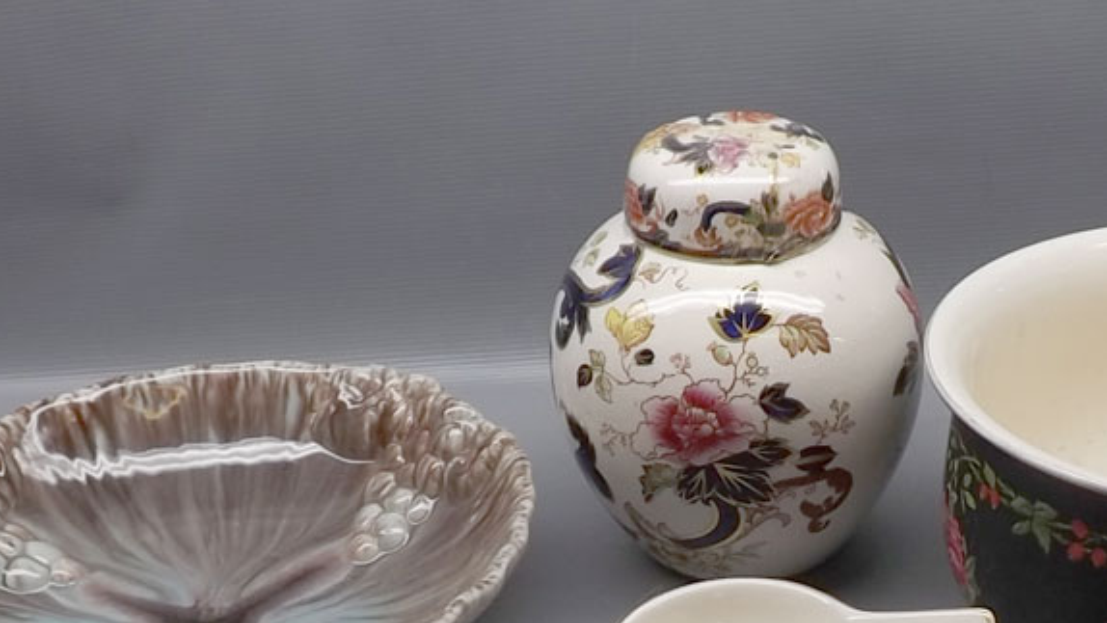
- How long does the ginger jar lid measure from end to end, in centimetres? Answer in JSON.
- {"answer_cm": 7.3}
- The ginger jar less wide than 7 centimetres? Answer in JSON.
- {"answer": false}
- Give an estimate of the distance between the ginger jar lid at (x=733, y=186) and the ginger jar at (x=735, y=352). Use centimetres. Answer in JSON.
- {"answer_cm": 5.8}
